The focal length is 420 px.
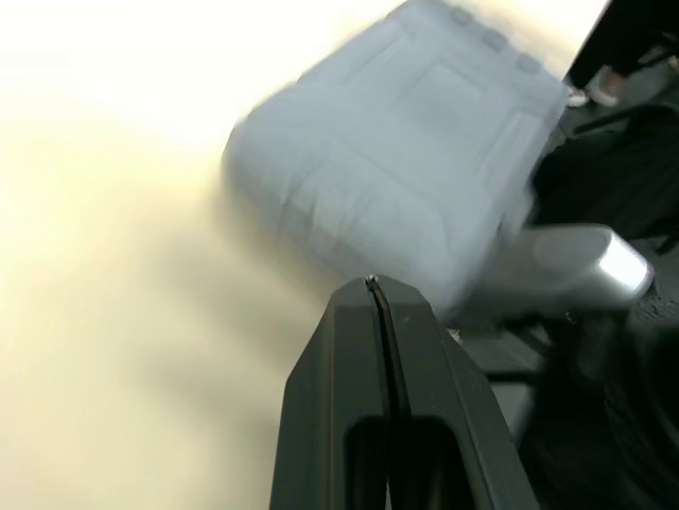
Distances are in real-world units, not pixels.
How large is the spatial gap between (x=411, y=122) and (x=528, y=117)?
2.74 inches

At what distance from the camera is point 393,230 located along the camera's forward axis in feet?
0.446

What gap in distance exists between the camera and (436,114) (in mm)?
175

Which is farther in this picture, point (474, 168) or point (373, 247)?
point (474, 168)

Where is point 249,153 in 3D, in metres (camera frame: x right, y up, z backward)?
(-0.030, 0.035, -0.146)

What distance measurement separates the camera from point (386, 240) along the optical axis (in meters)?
0.134

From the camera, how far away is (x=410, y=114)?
0.559 ft

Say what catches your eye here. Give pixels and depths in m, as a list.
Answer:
- case (403, 158): 0.155 m

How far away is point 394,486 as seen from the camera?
0.202 feet

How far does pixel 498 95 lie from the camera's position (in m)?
0.198

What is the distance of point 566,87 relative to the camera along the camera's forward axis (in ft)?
0.769

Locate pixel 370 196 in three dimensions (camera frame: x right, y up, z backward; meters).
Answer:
(0.012, 0.020, -0.141)

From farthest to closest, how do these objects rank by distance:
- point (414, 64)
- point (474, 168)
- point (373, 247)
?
point (414, 64), point (474, 168), point (373, 247)

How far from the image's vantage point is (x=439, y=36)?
0.210 metres

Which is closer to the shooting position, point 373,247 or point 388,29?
point 373,247

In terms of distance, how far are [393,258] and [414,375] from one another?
0.245 feet

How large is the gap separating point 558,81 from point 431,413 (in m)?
0.233
